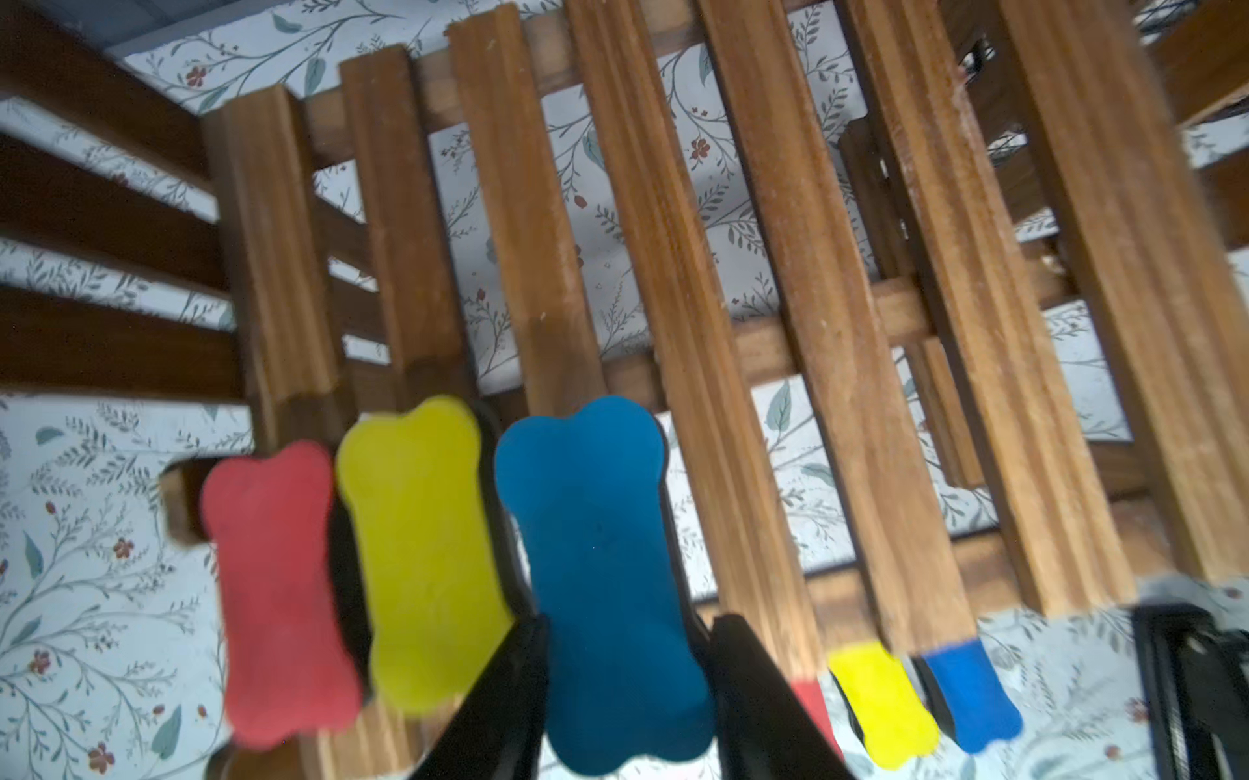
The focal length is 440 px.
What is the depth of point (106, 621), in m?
0.293
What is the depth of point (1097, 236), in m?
0.116
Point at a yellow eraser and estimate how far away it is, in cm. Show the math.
Pixel: (405, 467)
Edge pixels: (361, 567), (490, 544)
Size in the image = √((490 - 361)² + (567 - 544)²) = 131 px
Actual size ≈ 3.4 cm
Depth = focal length · actual size / size in the image = 440 · 3.4 / 131 = 11.4 cm
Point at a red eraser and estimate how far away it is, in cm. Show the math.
Pixel: (293, 684)
Edge pixels: (221, 603), (331, 588)
Size in the image = √((331 - 221)² + (603 - 588)²) = 111 px
Actual size ≈ 3.0 cm
Depth = focal length · actual size / size in the image = 440 · 3.0 / 111 = 11.9 cm
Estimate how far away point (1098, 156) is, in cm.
11.7
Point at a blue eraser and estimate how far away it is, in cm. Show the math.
Pixel: (978, 716)
Edge pixels: (934, 714), (999, 681)
Size in the image = √((999 - 934)² + (714 - 681)²) = 73 px
Actual size ≈ 3.6 cm
Depth = focal length · actual size / size in the image = 440 · 3.6 / 73 = 21.7 cm
